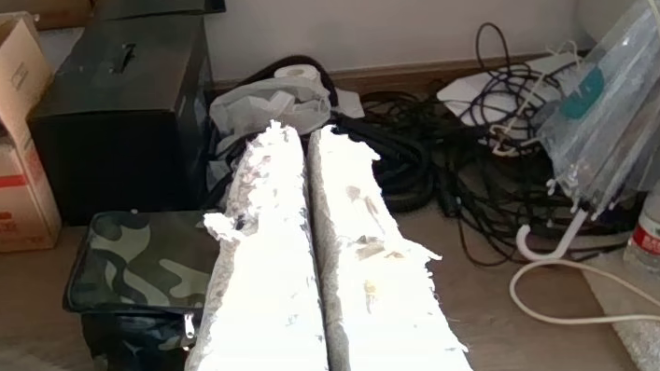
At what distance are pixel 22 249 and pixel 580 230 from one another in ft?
3.17

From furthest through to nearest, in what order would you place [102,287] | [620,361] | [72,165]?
[72,165], [620,361], [102,287]

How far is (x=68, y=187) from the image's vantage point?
1039 mm

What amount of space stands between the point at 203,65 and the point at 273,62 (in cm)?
23.2

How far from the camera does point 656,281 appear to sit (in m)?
0.98

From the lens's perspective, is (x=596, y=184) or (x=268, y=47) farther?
(x=268, y=47)

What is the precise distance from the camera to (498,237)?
3.481ft

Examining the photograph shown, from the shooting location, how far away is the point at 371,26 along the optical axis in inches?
52.87

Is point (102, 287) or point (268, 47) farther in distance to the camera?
point (268, 47)

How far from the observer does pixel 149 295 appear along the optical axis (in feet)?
2.47

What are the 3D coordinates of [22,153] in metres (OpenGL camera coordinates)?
(-0.506, 0.052, -0.942)

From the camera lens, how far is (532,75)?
1306 mm

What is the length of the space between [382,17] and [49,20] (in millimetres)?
765

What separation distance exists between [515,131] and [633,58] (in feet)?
1.08

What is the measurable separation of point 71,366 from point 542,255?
754 mm

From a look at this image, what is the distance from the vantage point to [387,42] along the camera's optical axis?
137.1 centimetres

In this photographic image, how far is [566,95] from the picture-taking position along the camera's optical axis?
94.5cm

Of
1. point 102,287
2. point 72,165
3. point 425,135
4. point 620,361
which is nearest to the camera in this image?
point 102,287

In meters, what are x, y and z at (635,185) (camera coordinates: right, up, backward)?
(0.429, -0.001, -0.920)

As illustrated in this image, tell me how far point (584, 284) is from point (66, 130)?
0.86 m

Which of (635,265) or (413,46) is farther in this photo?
(413,46)

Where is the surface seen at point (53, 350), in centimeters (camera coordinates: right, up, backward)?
(-42.6, -25.7, -88.5)

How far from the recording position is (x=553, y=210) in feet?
3.58
